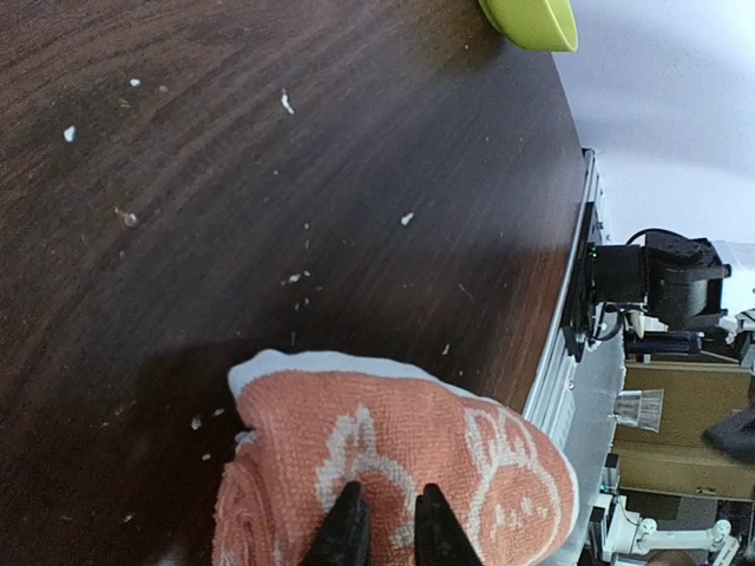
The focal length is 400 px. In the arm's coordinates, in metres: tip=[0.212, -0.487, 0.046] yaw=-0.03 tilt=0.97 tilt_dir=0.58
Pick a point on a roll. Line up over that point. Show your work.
Roll: at (391, 448)
Spot straight below the gripper: (391, 500)
Error right in the picture ≈ 0.001 m
Error up in the picture ≈ 0.015 m
Picture right, in the arm's axes = (cos(yaw), sin(yaw)) = (cos(-0.03), sin(-0.03)) = (1.000, -0.030)
Picture up, in the arm's axes = (-sin(yaw), cos(yaw)) = (0.030, 1.000)
Move = error right * picture right + error up * picture up = 0.001 * (1.000, -0.030) + 0.015 * (0.030, 1.000) = (0.001, 0.015) m
Goal = tip + move = (0.212, -0.487) + (0.001, 0.015) = (0.213, -0.472) m
Distance to move = sqrt(0.001^2 + 0.015^2) = 0.015 m
Lined up already (within 0.02 m)? 0.015 < 0.02, so yes
